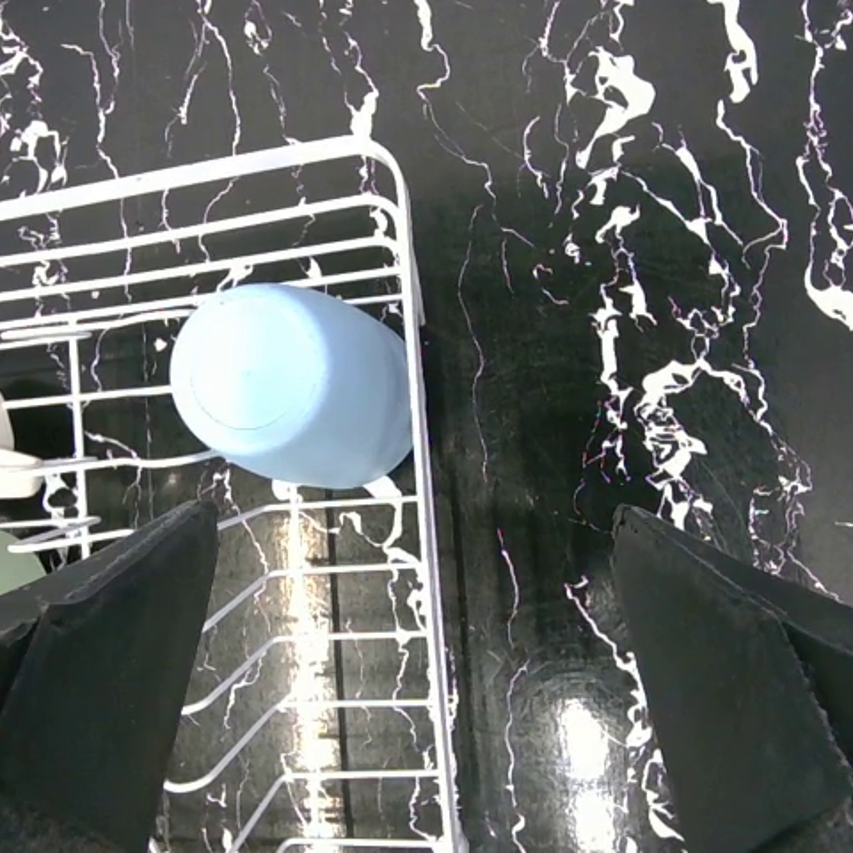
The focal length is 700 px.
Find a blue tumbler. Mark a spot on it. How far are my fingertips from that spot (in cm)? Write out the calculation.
Where the fingertips would meet: pixel (409, 525), depth: about 14.9 cm
Blue tumbler: pixel (286, 377), depth: about 20.6 cm
Forward = object depth - fingertip depth = 20.6 - 14.9 = 5.7 cm
Right of the fingertips: about -3.7 cm
Down from the fingertips: about -3.6 cm
Distance = sqrt(forward^2 + right^2 + down^2) = sqrt(5.7^2 + (-3.7)^2 + (-3.6)^2) = 7.7 cm
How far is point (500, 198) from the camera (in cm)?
33.1
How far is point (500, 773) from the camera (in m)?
0.313
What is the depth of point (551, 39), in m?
0.331
